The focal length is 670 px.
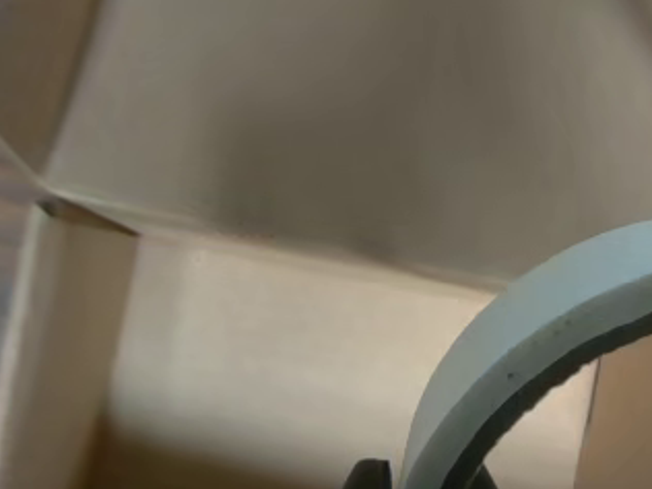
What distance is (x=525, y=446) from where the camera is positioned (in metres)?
0.256

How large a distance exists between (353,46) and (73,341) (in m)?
0.104

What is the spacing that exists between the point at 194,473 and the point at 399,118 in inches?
5.94

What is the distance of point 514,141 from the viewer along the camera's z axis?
0.167 metres

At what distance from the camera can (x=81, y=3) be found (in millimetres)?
155

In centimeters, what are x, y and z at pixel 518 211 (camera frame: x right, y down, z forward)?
(4.8, -0.8, 16.2)

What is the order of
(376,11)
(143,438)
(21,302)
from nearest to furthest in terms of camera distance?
(21,302), (376,11), (143,438)

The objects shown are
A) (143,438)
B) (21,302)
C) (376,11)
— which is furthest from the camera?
(143,438)

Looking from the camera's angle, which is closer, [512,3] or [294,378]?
[512,3]

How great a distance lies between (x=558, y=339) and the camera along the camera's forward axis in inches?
2.79

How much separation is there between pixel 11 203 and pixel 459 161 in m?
0.156

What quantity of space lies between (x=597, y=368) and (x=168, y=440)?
16.6 cm

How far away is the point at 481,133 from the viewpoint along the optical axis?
166mm

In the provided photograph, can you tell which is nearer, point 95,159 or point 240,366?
point 95,159

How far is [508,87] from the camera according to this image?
170 millimetres

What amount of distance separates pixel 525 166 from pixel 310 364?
0.387ft

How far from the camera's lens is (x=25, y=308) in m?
0.141

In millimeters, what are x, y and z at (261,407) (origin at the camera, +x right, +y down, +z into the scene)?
(-22, 59, 246)

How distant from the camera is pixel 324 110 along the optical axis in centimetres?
16.0

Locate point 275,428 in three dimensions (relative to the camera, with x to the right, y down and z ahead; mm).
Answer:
(-17, 67, 246)

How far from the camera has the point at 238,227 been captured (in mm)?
152
